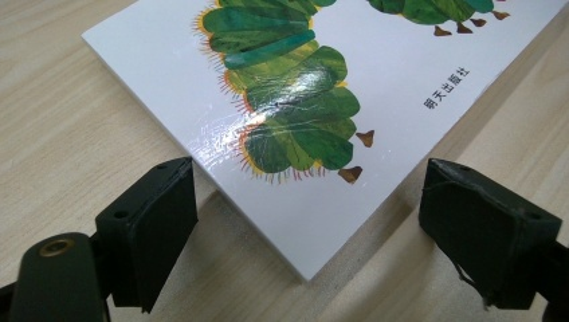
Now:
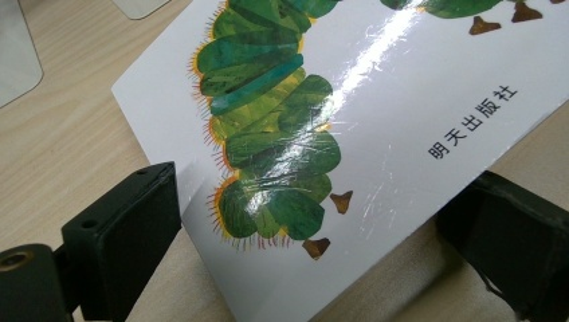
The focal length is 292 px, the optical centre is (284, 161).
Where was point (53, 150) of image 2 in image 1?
out of view
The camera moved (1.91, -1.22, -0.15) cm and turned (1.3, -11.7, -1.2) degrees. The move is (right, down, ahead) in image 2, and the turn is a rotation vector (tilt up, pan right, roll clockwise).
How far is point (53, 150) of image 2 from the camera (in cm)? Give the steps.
Same point in image 1: out of view, so can't triangulate
Estimated depth ~ 14.5 cm
